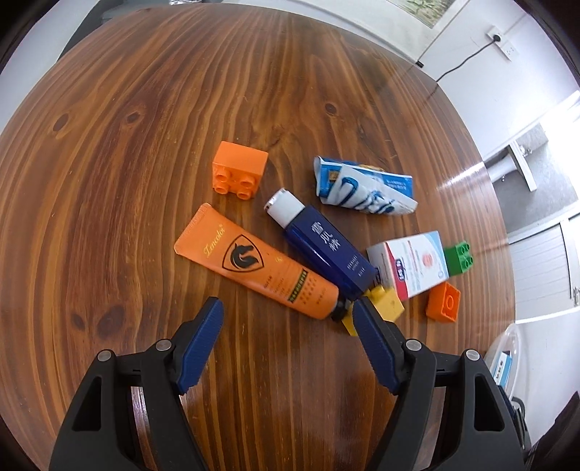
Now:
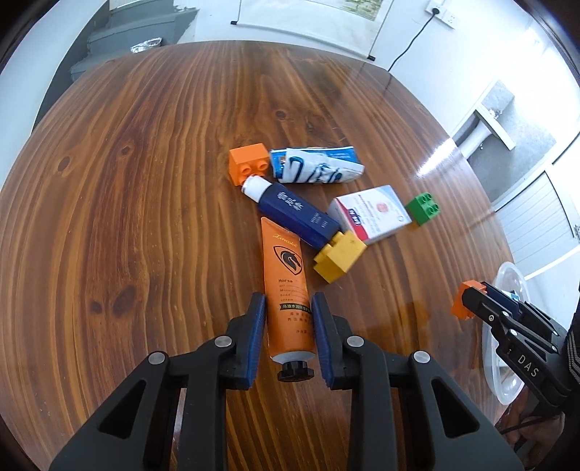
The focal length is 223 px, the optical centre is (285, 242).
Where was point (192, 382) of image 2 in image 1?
on the gripper
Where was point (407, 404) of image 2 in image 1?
on the gripper
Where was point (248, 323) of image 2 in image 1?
on the gripper
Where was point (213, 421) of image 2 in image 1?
on the gripper
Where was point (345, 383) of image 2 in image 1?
on the gripper
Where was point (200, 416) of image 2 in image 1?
on the gripper
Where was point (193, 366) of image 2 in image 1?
on the gripper
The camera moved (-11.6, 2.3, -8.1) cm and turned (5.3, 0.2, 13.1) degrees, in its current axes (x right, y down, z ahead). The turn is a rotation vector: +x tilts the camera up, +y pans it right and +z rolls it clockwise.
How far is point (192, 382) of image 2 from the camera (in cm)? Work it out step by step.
Match in image 1: it moves with the camera, so can't triangulate
Depth ~ 5.4 cm
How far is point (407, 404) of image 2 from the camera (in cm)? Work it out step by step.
Match in image 1: it moves with the camera, so can't triangulate
Depth ~ 5.1 cm
